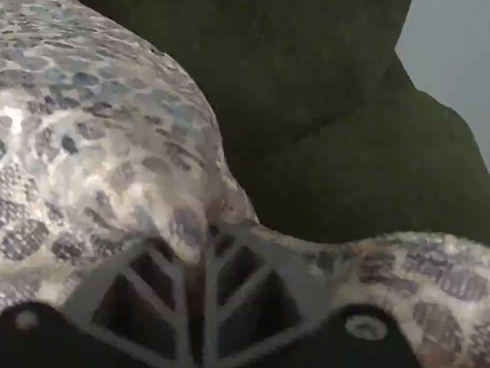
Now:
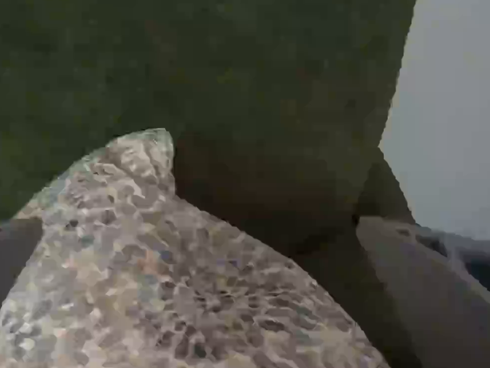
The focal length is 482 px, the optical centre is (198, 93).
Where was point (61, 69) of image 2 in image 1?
out of view
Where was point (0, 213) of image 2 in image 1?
hidden
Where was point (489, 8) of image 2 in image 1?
out of view
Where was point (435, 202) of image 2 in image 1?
hidden
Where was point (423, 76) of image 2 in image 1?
[446, 4]
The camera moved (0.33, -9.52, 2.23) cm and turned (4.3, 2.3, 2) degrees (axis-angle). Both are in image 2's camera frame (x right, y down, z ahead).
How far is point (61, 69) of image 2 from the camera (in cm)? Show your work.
Match in image 1: out of view, so can't triangulate
Depth: about 42.7 cm
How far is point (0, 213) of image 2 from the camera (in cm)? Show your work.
Match in image 1: hidden, so can't triangulate
Depth: about 45.9 cm
